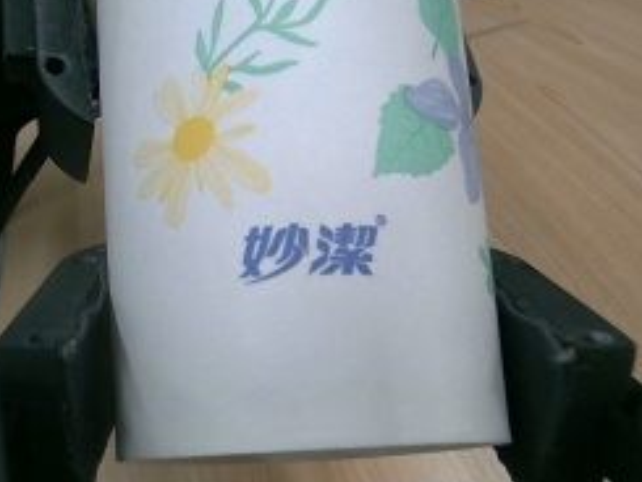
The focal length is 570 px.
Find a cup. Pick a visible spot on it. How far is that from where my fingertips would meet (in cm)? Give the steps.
Where the fingertips would meet: pixel (285, 287), depth: about 11.2 cm
Cup: pixel (302, 203), depth: about 7.1 cm
Forward = object depth - fingertip depth = 7.1 - 11.2 = -4.1 cm
Right of the fingertips: about -0.1 cm
Down from the fingertips: about -1.3 cm
Straight-line distance = sqrt(forward^2 + right^2 + down^2) = sqrt((-4.1)^2 + (-0.1)^2 + (-1.3)^2) = 4.3 cm
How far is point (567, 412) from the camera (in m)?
0.070
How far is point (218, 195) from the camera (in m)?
0.073
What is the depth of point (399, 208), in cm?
7.2
